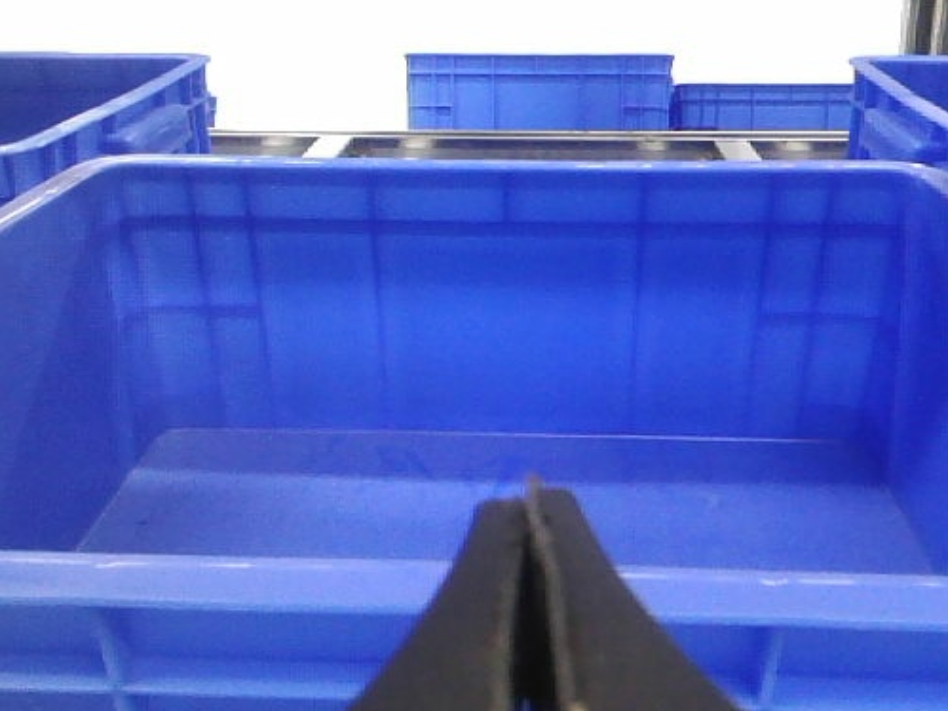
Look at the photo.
lateral offset of the blue box @ (200,474) from the gripper fingers? Give it in cm.
17.0 centimetres to the left, roughly.

How far ahead of the fingertips, along the approach axis, is the blue box @ (200,474)? Give it in cm.
33.8 centimetres from the fingertips.

